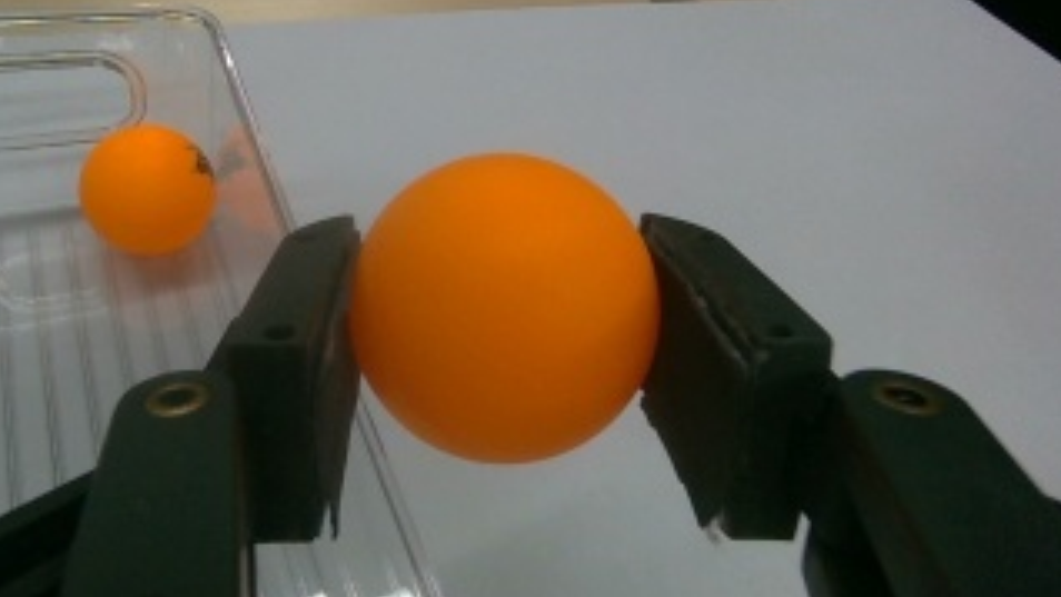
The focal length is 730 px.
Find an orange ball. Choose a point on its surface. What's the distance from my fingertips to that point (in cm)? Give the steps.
Where the fingertips would meet: at (489, 278), depth ≈ 11.4 cm
Orange ball: at (502, 308), depth ≈ 7.2 cm
Forward = object depth − fingertip depth = 7.2 − 11.4 = -4.2 cm
Right of the fingertips ≈ -0.2 cm
Down from the fingertips ≈ 0.0 cm
Distance = √(forward² + right² + down²) = √((-4.2)² + (-0.2)² + 0.0²) = 4.2 cm
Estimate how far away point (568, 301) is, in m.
0.073
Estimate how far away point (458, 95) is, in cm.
33.3
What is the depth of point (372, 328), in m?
0.085
